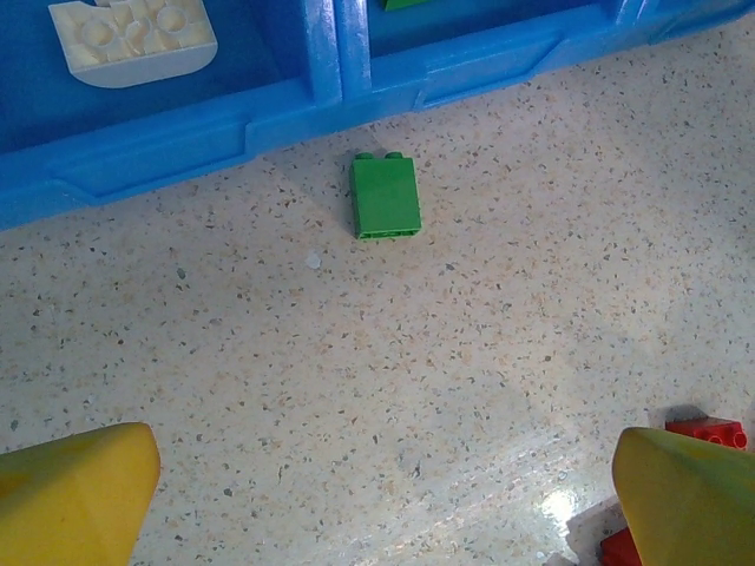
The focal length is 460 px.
Question: need width of the lone green brick
Answer in a sentence.
Answer: It measures about 3.4 cm.

Question: Could you estimate how far the lone green brick is from the camera? Answer in a sentence.
Answer: It's about 23.0 cm away.

